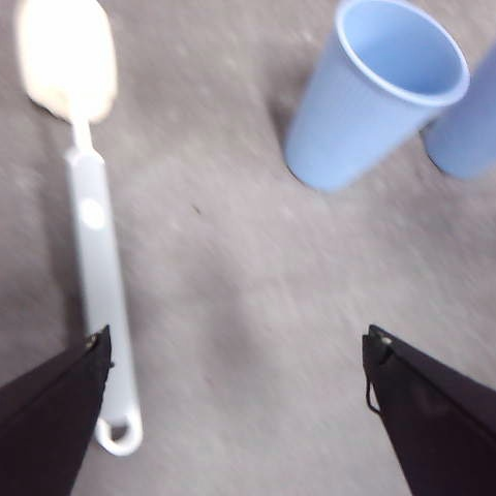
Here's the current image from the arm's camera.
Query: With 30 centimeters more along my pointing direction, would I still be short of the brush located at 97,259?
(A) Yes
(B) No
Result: (B) No
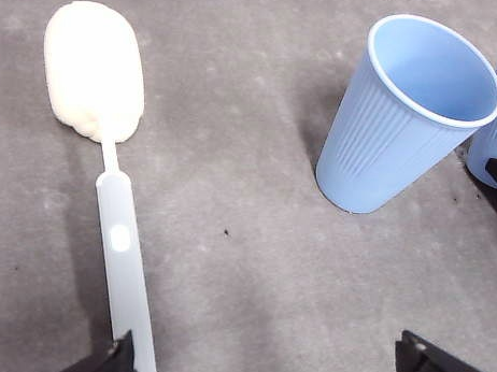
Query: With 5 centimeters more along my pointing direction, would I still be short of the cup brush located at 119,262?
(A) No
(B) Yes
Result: (B) Yes
